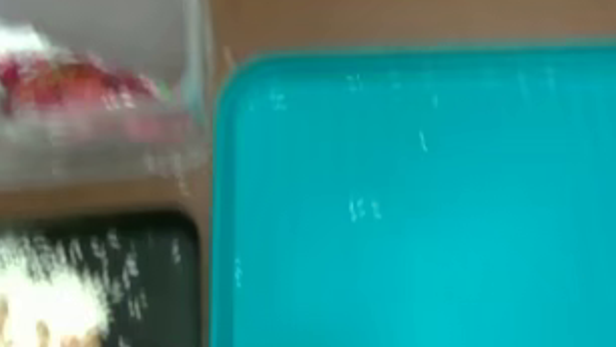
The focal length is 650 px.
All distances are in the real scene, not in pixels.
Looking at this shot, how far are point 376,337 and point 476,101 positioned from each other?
187mm

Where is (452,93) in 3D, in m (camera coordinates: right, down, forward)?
(0.108, -0.060, 0.485)

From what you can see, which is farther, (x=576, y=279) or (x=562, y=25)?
(x=562, y=25)

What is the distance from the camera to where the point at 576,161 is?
0.47m

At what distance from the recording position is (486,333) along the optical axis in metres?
0.44

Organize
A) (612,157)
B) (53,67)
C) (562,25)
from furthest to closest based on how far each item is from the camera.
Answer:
(562,25)
(612,157)
(53,67)

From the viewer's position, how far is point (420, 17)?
1.663 feet

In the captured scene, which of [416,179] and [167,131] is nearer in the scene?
[167,131]

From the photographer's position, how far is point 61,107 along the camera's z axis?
431mm

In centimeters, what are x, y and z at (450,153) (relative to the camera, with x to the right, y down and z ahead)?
(10.3, -1.5, 47.2)

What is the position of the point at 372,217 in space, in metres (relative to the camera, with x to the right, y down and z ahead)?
(0.045, 0.031, 0.462)

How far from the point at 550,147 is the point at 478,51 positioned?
0.290 ft

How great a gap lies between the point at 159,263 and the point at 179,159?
0.08 m

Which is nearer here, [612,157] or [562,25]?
[612,157]

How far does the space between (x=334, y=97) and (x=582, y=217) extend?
197 mm

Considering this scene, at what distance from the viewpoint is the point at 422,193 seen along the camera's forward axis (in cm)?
46.5

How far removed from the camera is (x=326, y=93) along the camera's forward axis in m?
0.49

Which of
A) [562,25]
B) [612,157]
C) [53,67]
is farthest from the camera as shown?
[562,25]

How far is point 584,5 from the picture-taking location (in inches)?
19.83

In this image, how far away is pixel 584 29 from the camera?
1.634ft

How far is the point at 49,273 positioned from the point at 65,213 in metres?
0.04

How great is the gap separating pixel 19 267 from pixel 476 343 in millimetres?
321

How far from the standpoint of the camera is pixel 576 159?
46.8 cm
